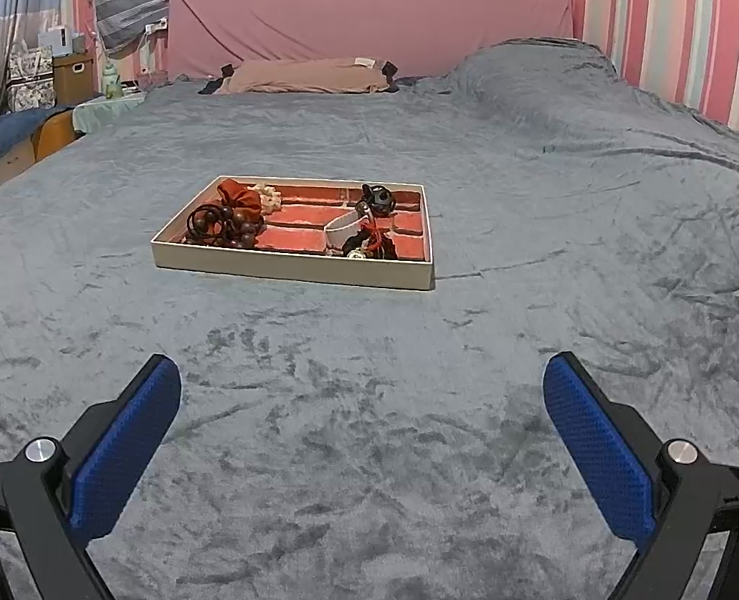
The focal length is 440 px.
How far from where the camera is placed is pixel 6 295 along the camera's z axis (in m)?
0.405

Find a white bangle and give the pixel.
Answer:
(347, 229)

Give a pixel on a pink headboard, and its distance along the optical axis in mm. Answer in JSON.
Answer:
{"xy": [373, 21], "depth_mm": 1699}

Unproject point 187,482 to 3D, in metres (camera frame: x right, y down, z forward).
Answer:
(-0.121, 0.129, 0.267)

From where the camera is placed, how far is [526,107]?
3.515 ft

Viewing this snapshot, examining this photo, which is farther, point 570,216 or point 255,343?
point 570,216

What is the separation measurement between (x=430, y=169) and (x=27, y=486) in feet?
2.773

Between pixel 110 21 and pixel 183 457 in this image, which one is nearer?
pixel 183 457

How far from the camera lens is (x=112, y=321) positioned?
40.0 centimetres

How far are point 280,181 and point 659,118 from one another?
942 millimetres

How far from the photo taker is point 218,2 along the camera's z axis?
5.324 ft

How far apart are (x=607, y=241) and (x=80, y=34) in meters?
2.520

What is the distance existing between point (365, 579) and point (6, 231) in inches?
27.77

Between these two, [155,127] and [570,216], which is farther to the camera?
[155,127]

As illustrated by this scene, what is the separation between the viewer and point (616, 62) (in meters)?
1.466

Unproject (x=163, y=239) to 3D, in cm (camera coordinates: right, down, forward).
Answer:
(-25.3, -6.8, 50.2)

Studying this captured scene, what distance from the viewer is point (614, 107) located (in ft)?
3.156

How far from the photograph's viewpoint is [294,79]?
1601 millimetres

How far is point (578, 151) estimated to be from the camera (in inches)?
31.79
